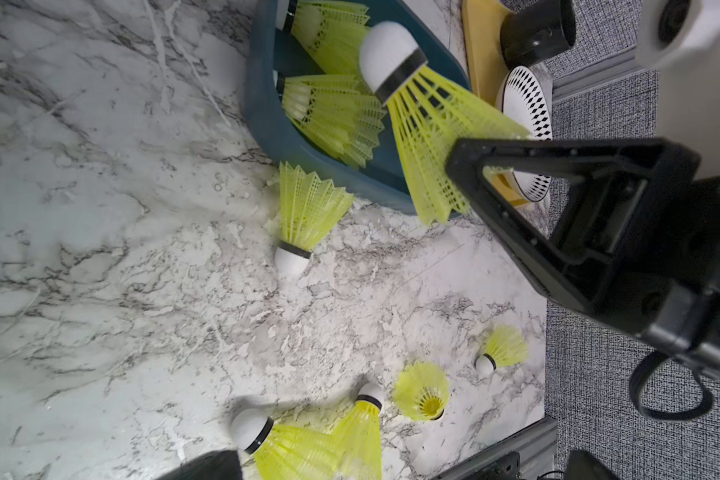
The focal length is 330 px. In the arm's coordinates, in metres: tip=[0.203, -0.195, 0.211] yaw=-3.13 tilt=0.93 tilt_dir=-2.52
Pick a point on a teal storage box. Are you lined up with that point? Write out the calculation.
Teal storage box: pixel (266, 101)
Going straight down, the gripper lands at: (181, 358)
Error right in the image: about 0.032 m
Error up in the image: about 0.158 m
Image right, in the arm's axes = (cos(yaw), sin(yaw)) = (cos(-3.13), sin(-3.13)) = (-1.000, -0.012)
Image up, in the arm's axes = (-sin(yaw), cos(yaw)) = (0.012, -1.000)
Move = error right * image right + error up * image up = 0.032 * (-1.000, -0.012) + 0.158 * (0.012, -1.000) = (-0.030, -0.158) m
Goal = tip + move = (0.203, -0.195) + (-0.030, -0.158) = (0.173, -0.353) m
Length of the move = sqrt((-0.030)^2 + (-0.158)^2) = 0.161 m
Lined up (within 0.02 m)? 0.161 >= 0.02, so no
